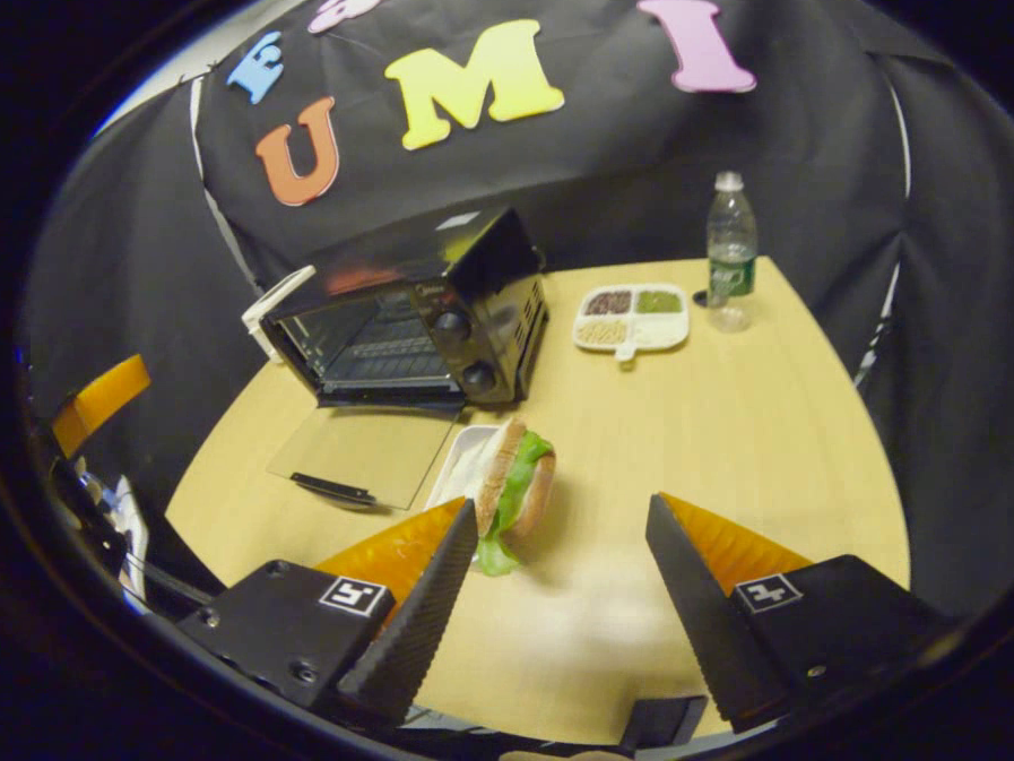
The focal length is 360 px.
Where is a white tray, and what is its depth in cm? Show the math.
Location: (658, 329)
Edge pixels: (573, 324), (688, 320)
Apparent size = sqrt((688 - 573)^2 + (324 - 320)^2) = 115 px
True size: about 16.0 cm
Depth = focal length * true size / apparent size = 360 * 16.0 / 115 = 50.1 cm
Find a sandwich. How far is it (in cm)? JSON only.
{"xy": [502, 474], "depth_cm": 21.5}
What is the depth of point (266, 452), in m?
0.460
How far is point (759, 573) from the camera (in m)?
0.077
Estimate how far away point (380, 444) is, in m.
0.420
